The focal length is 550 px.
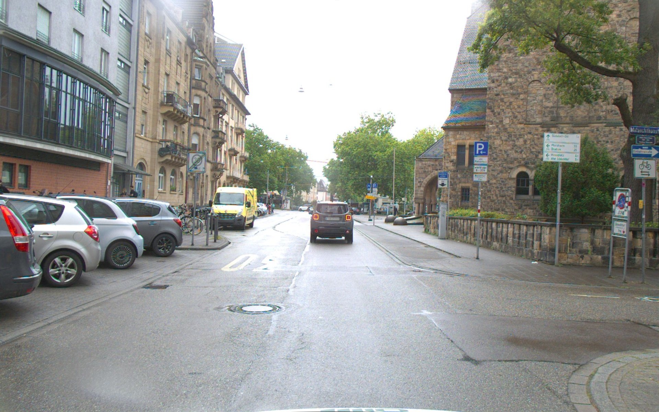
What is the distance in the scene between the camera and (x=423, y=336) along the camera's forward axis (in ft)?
21.6

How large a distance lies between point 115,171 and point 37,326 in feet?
106

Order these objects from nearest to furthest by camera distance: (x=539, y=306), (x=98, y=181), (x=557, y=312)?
(x=557, y=312), (x=539, y=306), (x=98, y=181)

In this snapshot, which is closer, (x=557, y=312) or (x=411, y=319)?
(x=411, y=319)

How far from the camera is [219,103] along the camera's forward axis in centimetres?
6597

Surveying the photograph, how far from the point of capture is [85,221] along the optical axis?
9.86 meters

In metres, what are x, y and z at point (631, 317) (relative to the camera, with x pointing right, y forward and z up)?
(4.53, 8.47, -1.67)

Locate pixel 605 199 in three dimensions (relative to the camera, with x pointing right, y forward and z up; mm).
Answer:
(14548, 29819, 138)

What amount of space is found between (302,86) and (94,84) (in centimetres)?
1504

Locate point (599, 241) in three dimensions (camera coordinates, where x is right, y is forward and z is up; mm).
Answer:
(7469, 15617, -1057)

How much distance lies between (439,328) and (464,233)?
1879cm

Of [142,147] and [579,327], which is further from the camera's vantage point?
[142,147]

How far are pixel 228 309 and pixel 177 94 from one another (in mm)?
44170

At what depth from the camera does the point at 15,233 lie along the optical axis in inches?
275

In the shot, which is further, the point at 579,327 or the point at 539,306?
the point at 539,306

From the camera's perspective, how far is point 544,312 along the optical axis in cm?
836

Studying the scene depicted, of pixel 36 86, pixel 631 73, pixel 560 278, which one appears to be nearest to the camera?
pixel 560 278

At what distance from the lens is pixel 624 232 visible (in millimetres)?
13428

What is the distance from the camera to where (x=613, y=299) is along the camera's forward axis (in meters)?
10.2

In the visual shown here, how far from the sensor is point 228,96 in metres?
75.5

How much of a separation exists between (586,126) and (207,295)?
96.5 ft

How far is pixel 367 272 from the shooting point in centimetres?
1305

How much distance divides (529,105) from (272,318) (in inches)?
1198
